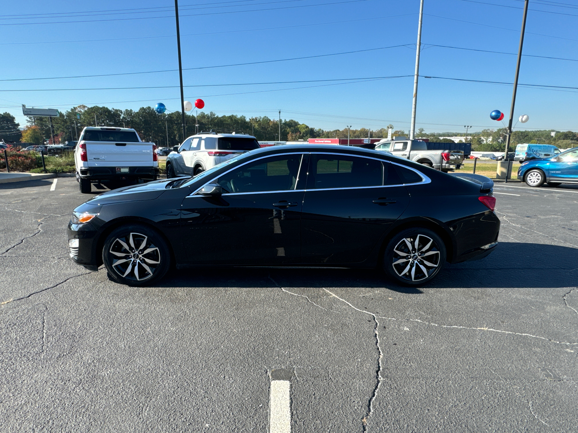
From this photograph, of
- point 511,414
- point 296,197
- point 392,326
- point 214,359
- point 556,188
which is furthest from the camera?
point 556,188

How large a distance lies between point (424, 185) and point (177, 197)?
287 centimetres

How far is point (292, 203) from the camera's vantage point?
13.0 ft

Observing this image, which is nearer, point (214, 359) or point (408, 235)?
point (214, 359)

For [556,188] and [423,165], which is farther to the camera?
[556,188]

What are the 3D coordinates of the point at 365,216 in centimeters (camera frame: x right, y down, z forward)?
(87, 0, 401)

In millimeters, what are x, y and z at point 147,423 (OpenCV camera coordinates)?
(-851, 1245, 2111)

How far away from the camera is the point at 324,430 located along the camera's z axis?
208cm

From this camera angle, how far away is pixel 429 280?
4148 millimetres

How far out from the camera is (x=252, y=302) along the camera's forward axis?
12.2 feet

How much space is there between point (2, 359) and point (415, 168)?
437cm

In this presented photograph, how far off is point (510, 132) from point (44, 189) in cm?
2151

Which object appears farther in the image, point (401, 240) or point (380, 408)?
point (401, 240)

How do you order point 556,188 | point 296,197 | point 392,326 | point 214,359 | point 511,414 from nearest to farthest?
1. point 511,414
2. point 214,359
3. point 392,326
4. point 296,197
5. point 556,188

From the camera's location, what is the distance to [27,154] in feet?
55.5

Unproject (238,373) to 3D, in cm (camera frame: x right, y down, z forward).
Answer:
(-37, 116, 258)

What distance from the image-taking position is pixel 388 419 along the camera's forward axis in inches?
85.4

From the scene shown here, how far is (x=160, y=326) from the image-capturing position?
10.6ft

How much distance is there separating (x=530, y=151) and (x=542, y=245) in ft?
149

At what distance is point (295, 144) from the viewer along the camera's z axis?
181 inches

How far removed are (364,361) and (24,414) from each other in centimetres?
230

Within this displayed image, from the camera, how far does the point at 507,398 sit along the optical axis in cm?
237

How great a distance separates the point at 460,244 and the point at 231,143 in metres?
8.08
